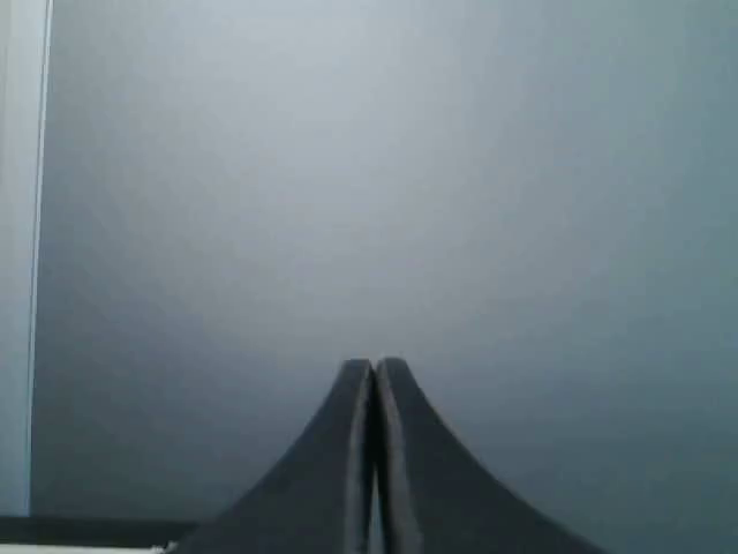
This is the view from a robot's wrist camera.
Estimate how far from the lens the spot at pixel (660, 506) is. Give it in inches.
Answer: 44.9 inches
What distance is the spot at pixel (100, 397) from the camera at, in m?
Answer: 1.052 meters
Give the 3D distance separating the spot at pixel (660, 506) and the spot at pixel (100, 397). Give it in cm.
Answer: 110.1 centimeters
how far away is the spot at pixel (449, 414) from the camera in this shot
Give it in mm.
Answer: 1074 millimeters
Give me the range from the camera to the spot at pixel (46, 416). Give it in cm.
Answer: 104.9 centimeters
